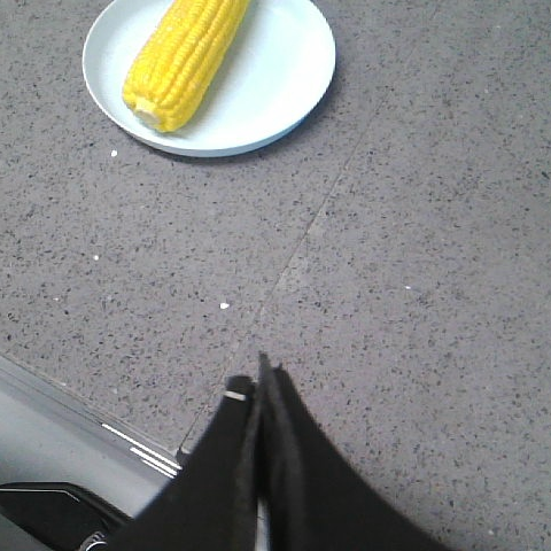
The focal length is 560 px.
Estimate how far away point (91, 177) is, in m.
0.385
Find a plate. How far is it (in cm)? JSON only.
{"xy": [276, 71], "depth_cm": 42.9}
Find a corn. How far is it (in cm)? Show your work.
Location: (171, 74)
Edge pixels: (150, 38), (216, 71)
Apparent size = sqrt((216 - 150)^2 + (71 - 38)^2) = 74 px
Physical size ≈ 4.9 cm
Depth = focal length * physical size / apparent size = 560 * 4.9 / 74 = 37.1 cm
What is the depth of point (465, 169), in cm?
39.0
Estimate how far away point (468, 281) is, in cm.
35.0
